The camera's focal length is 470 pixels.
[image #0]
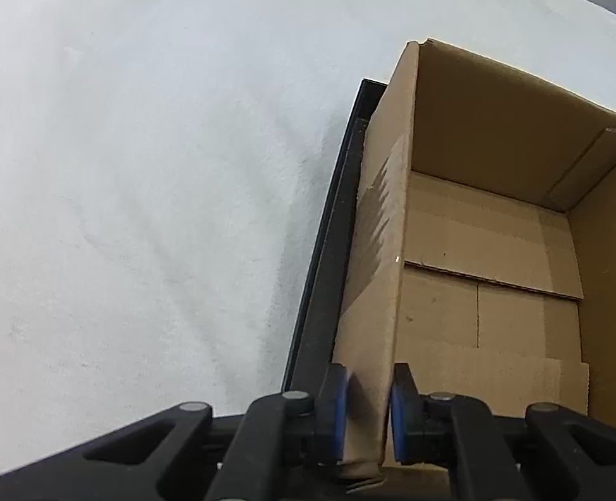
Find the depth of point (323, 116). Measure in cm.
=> approx. 32.2 cm
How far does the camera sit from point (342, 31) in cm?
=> approx. 38.0 cm
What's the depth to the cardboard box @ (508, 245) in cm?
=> approx. 26.9 cm
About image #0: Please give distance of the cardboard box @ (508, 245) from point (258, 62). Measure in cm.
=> approx. 22.8 cm
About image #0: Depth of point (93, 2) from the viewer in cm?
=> approx. 37.3 cm
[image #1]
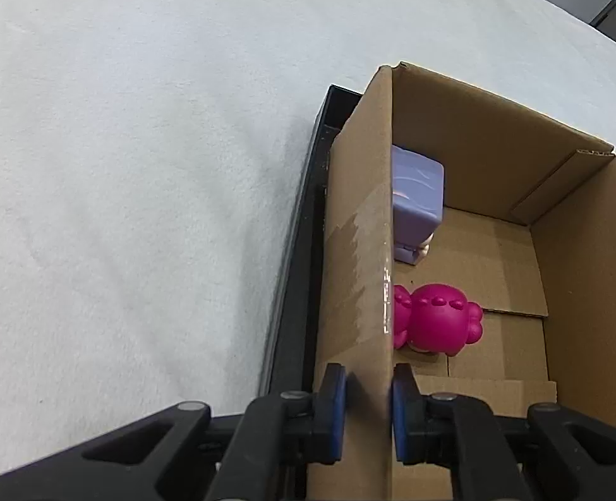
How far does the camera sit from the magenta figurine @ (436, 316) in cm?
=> approx. 21.5 cm
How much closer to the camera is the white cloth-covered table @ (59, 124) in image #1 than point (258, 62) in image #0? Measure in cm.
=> 9.1 cm
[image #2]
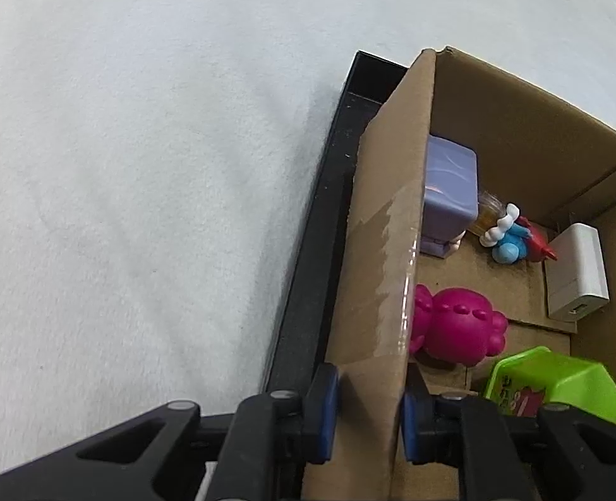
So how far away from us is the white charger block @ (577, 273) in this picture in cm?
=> approx. 22.8 cm
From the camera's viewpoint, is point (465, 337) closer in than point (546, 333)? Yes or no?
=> yes
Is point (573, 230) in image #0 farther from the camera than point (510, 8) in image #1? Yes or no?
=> no
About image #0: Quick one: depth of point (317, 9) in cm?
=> approx. 39.4 cm
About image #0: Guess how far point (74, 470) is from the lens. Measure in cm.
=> approx. 6.5 cm
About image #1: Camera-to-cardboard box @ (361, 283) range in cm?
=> approx. 16.7 cm
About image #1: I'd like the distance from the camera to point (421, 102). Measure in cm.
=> approx. 21.9 cm
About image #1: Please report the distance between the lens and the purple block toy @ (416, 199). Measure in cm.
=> approx. 22.8 cm
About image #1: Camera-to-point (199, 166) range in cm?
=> approx. 26.7 cm
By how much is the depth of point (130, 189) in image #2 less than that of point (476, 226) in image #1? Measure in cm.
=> 5.7 cm
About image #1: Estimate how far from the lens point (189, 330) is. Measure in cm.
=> approx. 22.5 cm
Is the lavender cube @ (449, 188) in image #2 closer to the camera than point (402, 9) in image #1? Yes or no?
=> yes
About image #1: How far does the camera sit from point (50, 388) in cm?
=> approx. 19.2 cm
